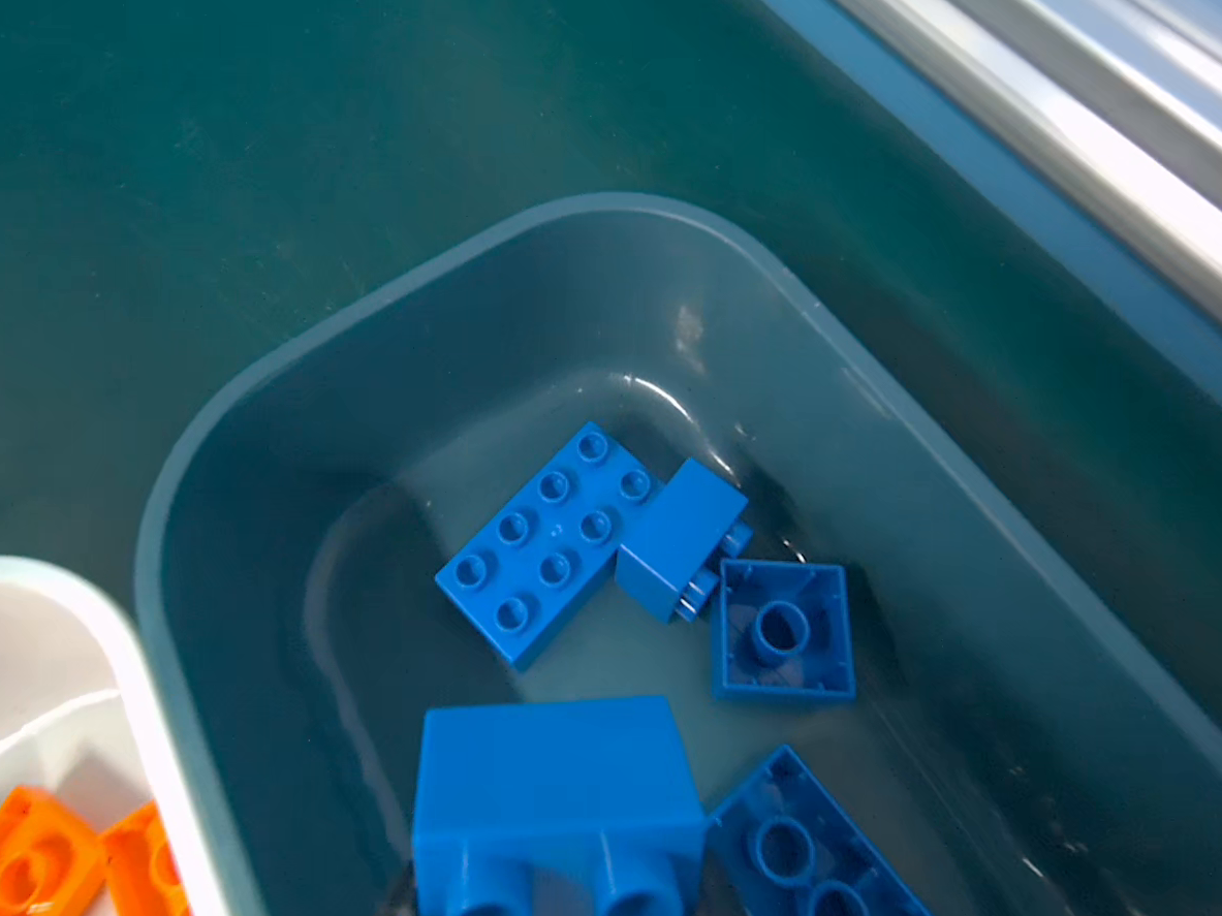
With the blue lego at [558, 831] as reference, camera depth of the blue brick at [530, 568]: farther.
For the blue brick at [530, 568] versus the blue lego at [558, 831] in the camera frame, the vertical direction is up.
